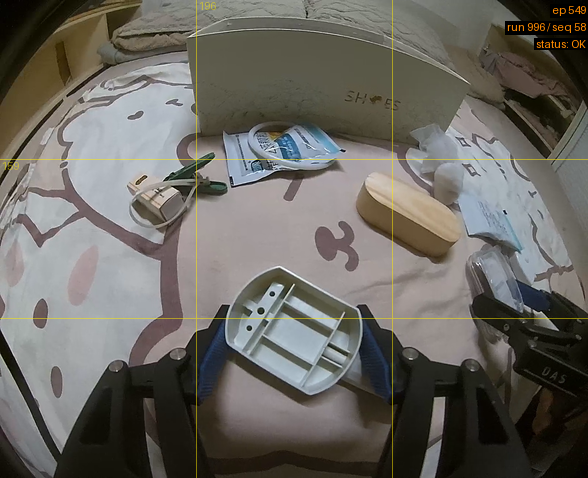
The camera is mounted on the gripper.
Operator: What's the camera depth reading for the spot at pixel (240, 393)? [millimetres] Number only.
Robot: 103
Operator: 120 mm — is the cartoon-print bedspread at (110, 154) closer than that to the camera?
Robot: no
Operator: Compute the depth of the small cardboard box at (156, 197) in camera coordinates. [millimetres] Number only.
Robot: 131
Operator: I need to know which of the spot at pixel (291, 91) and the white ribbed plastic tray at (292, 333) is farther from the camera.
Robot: spot at pixel (291, 91)
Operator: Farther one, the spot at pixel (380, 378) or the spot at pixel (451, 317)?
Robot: spot at pixel (451, 317)
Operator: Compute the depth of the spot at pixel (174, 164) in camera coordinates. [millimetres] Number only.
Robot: 183
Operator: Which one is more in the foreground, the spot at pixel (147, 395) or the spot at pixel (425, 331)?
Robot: spot at pixel (147, 395)
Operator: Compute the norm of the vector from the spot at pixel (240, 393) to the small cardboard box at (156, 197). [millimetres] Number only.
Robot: 133
